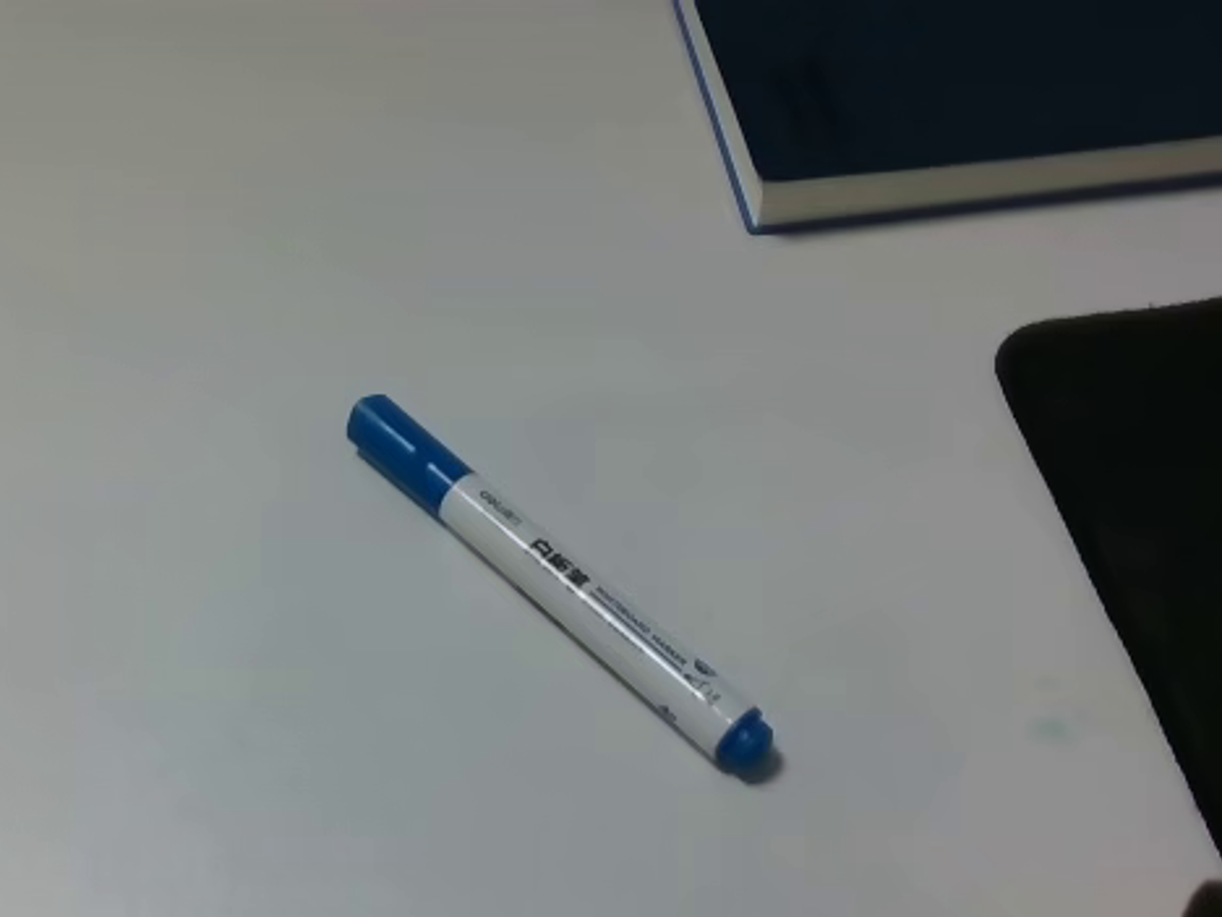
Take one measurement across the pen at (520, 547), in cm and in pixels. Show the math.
True size ~ 13.9 cm
Edge pixels: (356, 405), (764, 759)
Size in pixels = sqrt((764 - 356)**2 + (759 - 405)**2) = 540 px
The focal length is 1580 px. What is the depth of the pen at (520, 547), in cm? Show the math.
Depth = focal length * true size / size in pixels = 1580 * 13.9 / 540 = 40.7 cm
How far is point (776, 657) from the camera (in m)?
0.39
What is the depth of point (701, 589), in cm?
40.1
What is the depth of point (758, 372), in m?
0.44
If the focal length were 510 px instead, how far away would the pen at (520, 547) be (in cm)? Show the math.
Depth = focal length * true size / size in pixels = 510 * 13.9 / 540 = 13.1 cm
